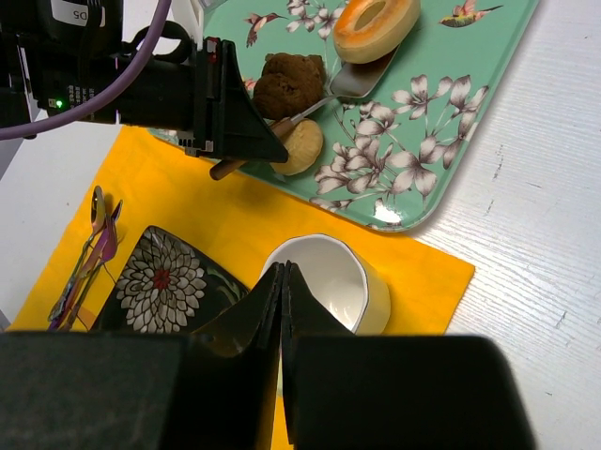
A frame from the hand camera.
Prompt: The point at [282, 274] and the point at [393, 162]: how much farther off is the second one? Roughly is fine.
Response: 239 mm

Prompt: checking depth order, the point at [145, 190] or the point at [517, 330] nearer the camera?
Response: the point at [517, 330]

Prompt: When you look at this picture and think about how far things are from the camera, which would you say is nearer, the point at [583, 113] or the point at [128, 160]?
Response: the point at [583, 113]

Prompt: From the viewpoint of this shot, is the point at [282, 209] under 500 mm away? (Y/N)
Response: Y

